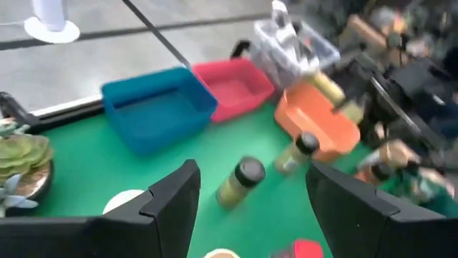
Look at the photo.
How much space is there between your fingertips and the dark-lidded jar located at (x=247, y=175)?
Around 23.9 centimetres to the dark-lidded jar located at (x=247, y=175).
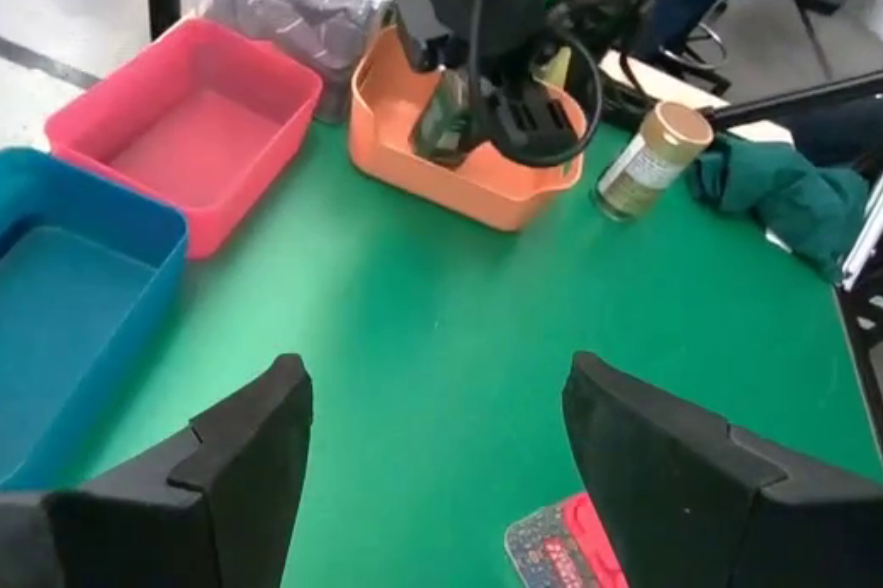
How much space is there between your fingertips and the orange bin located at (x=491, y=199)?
Around 38.5 centimetres to the orange bin located at (x=491, y=199).
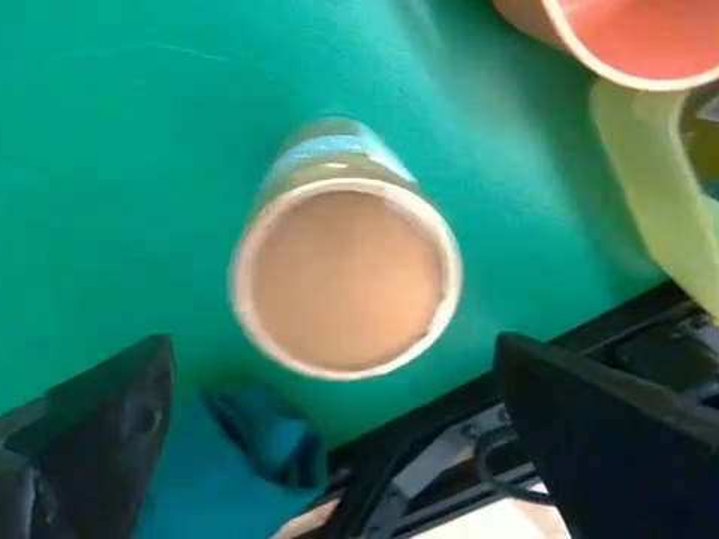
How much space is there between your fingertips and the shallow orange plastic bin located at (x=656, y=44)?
Around 14.0 centimetres to the shallow orange plastic bin located at (x=656, y=44).
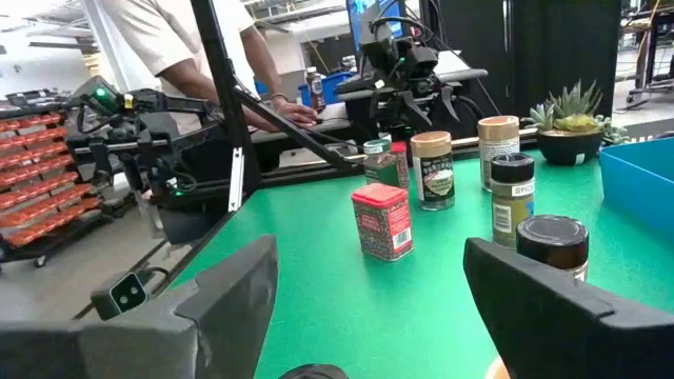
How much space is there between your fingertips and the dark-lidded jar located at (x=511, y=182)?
Around 31.3 centimetres to the dark-lidded jar located at (x=511, y=182).
